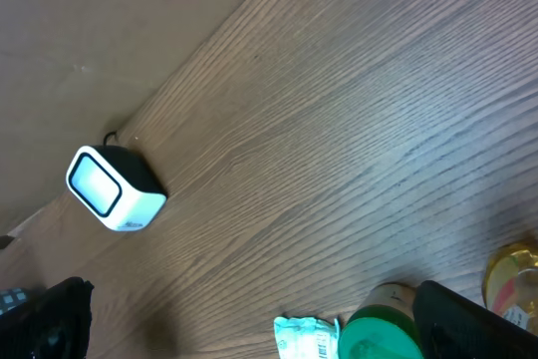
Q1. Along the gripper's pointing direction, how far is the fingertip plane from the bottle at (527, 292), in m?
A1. 0.083 metres

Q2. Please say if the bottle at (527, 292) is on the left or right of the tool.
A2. right

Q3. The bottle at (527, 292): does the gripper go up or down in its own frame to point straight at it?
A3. down

